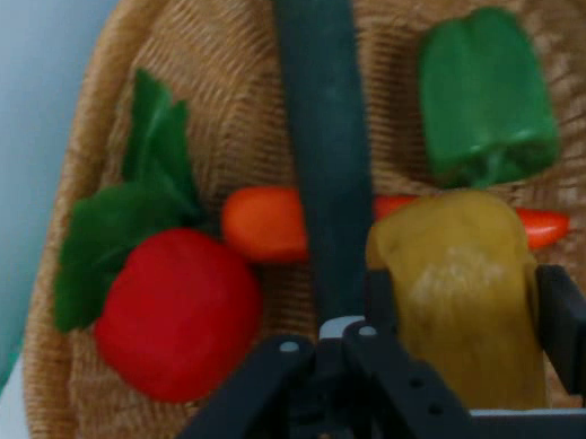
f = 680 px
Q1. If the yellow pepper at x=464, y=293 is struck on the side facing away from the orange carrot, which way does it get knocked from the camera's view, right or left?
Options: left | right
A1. left

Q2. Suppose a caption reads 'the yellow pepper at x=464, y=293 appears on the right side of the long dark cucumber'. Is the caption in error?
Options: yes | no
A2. no

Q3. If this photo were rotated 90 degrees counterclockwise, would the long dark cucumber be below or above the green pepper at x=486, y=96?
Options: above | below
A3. below

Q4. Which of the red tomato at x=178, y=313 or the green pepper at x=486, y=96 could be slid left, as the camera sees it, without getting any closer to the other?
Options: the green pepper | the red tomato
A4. the red tomato

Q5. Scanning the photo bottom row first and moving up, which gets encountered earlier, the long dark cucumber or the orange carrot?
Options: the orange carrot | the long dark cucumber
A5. the orange carrot

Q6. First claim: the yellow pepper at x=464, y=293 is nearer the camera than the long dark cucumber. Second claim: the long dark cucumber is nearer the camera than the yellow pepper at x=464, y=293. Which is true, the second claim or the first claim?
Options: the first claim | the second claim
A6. the first claim

